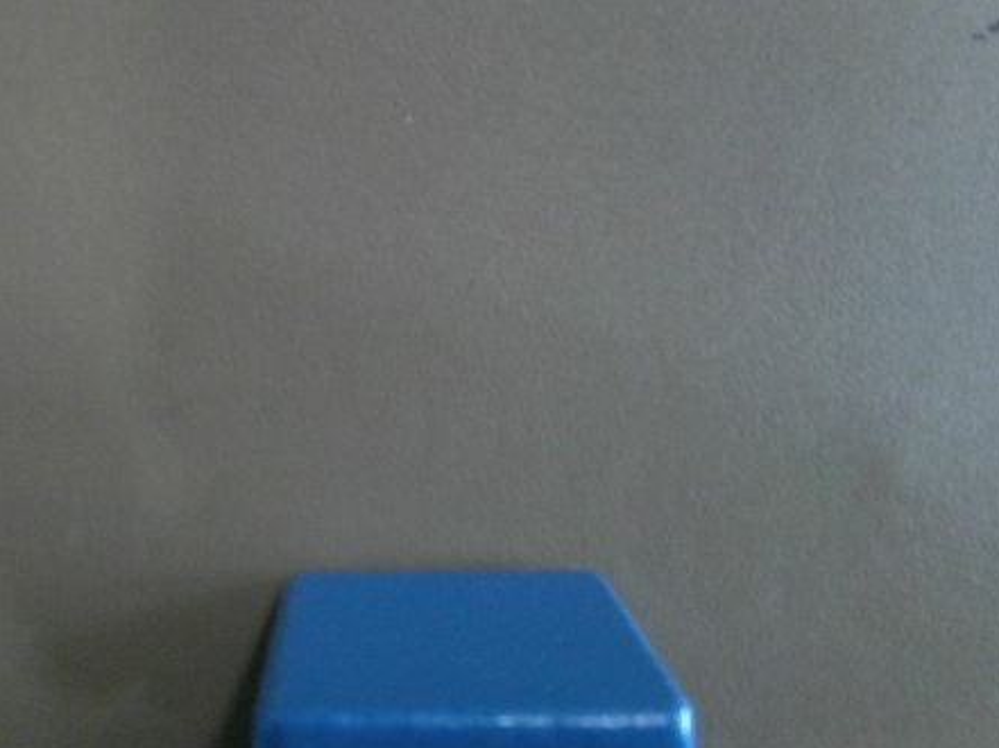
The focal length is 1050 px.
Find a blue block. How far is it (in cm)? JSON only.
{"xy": [408, 678], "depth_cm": 12.2}
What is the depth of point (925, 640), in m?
0.168
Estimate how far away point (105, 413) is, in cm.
16.1
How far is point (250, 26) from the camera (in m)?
0.161
